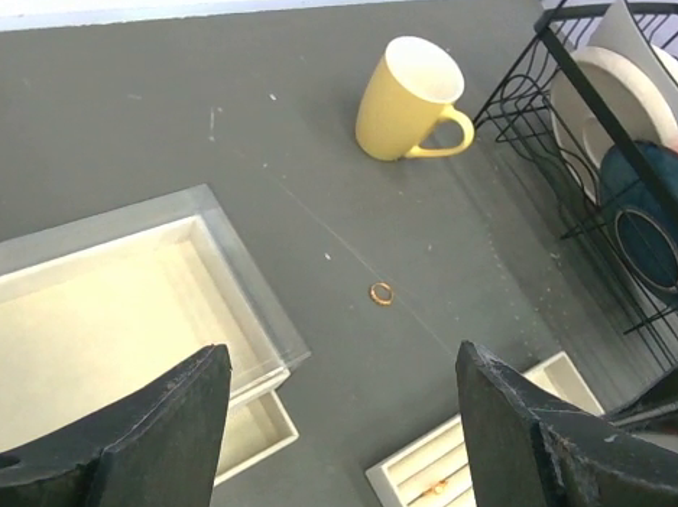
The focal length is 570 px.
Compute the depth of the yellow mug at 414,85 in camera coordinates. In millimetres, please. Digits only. 544
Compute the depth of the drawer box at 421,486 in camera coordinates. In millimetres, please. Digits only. 429
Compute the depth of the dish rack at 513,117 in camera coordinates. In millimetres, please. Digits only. 711
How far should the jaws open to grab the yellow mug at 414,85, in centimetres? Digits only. 9.4
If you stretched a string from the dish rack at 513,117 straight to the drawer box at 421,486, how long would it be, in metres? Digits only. 0.488
